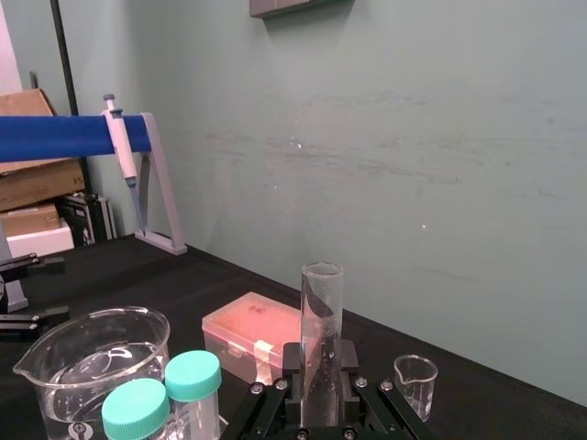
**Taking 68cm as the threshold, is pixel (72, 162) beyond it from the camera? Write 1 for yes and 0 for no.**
1

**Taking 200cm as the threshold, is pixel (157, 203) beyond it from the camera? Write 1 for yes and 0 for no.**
0

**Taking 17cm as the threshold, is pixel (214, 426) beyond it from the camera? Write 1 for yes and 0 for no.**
1

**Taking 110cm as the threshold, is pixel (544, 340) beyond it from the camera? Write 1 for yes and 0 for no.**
0

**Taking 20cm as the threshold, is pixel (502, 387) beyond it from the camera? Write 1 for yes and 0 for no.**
1

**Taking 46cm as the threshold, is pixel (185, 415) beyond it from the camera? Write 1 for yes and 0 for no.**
0

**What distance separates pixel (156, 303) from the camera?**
The depth is 54.7cm.

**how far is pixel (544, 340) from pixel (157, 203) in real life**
Approximately 125.6cm.

